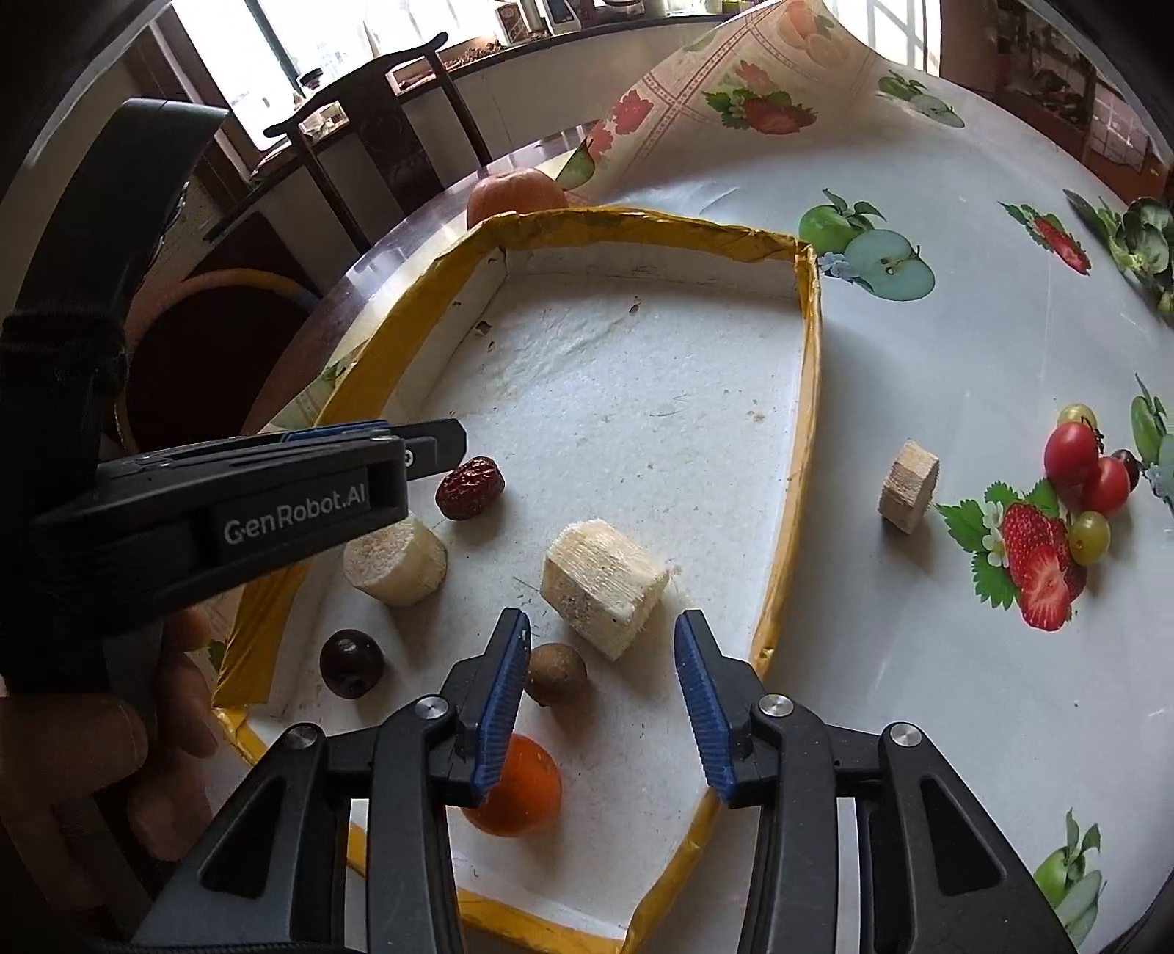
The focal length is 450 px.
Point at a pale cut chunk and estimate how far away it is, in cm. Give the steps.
Position in the image: (601, 581)
Opposite edges: (568, 623), (631, 542)
Span in the image = √((631 - 568)² + (623 - 542)²) = 103 px
Physical span ≈ 3.2 cm
Distance = focal length · physical span / span in the image = 450 · 3.2 / 103 = 14.0 cm
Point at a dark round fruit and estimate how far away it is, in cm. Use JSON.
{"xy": [348, 660], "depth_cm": 14.6}
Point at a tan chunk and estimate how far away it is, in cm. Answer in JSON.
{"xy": [907, 492], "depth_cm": 12.8}
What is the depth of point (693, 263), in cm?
21.0
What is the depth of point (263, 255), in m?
0.751
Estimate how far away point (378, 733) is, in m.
0.069
